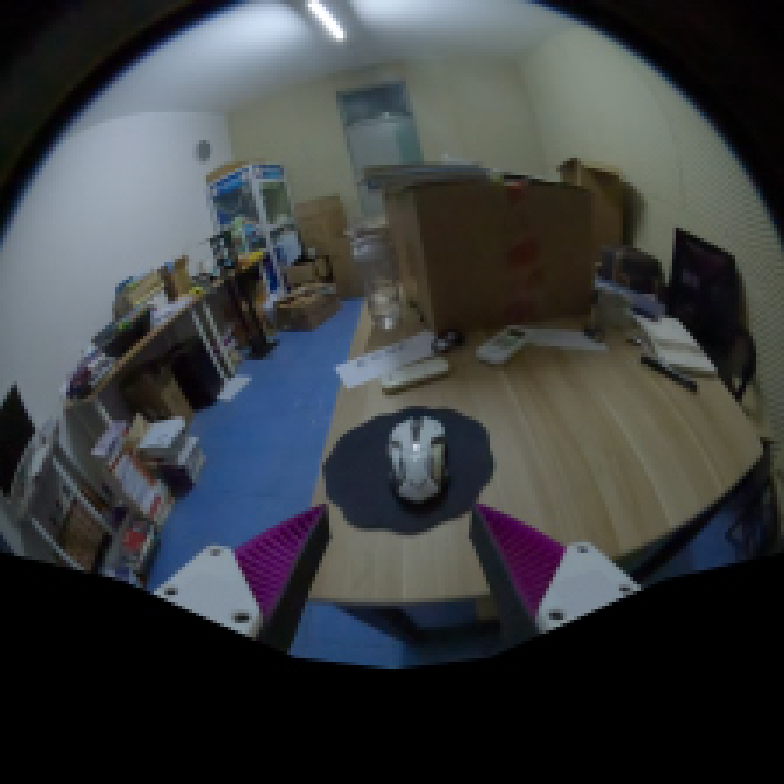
1. The camera defines the axes x right, y up, z backward. What's the position of the mouse relative to it in centimeters?
(3.0, -6.4, -35.3)
